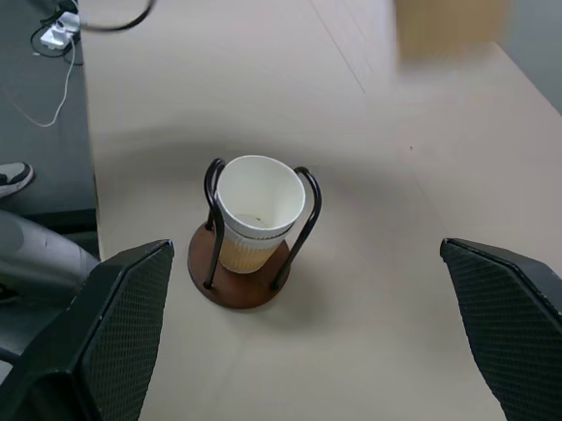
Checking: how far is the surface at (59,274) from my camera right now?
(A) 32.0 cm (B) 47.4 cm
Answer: (B) 47.4 cm
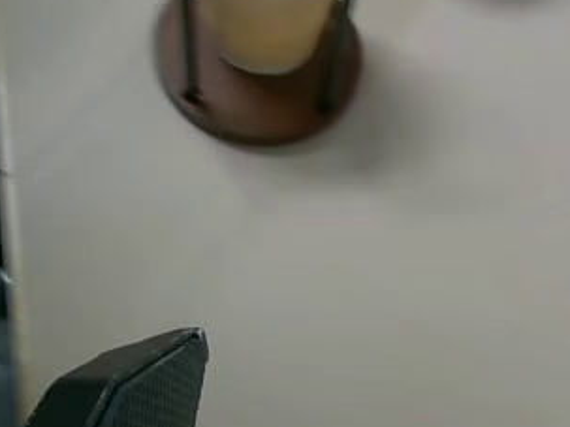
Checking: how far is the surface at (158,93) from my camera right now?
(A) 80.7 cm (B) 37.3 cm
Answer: (B) 37.3 cm
